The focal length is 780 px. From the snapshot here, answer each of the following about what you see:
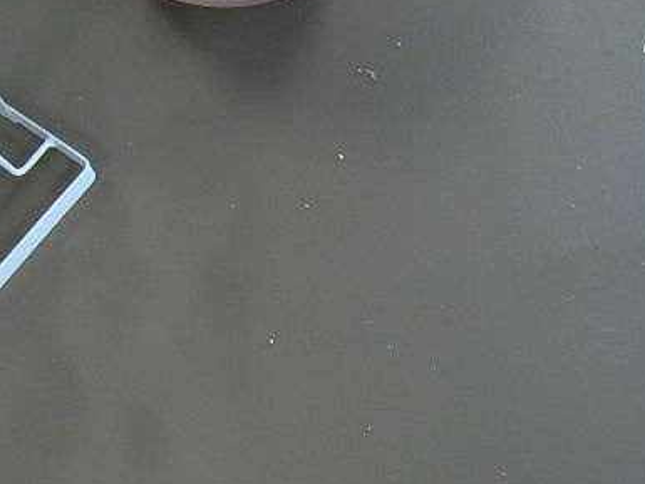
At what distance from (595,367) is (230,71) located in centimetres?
25.6

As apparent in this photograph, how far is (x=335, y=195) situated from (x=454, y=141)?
0.075 meters

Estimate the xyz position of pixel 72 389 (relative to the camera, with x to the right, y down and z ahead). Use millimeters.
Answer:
(-122, 72, 382)

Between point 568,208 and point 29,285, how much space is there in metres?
0.288

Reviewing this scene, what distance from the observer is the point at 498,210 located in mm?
425

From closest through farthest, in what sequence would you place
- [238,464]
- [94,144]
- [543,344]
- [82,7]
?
[238,464], [543,344], [94,144], [82,7]

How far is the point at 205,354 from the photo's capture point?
0.391 m

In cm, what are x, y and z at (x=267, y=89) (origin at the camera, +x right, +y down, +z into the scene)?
(-3.1, -8.5, 44.5)

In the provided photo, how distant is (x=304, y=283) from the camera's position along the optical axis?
1.332ft

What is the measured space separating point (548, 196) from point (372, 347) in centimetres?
13.1

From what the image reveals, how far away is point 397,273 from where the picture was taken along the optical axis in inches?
16.14

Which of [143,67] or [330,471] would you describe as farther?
[143,67]

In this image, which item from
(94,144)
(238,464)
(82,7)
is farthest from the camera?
(82,7)

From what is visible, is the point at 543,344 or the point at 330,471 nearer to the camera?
the point at 330,471

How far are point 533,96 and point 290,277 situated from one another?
0.177 metres

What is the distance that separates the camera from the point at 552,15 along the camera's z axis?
471 millimetres

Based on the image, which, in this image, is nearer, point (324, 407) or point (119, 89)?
point (324, 407)

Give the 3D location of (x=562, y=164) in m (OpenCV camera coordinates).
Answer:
(0.134, -0.043, 0.437)

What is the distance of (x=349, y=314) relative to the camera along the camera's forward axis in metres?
0.401

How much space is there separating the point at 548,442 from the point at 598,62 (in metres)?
0.226

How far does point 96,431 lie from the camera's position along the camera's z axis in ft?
1.231

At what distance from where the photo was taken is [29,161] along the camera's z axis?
1.366 feet

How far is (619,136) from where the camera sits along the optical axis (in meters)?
0.445
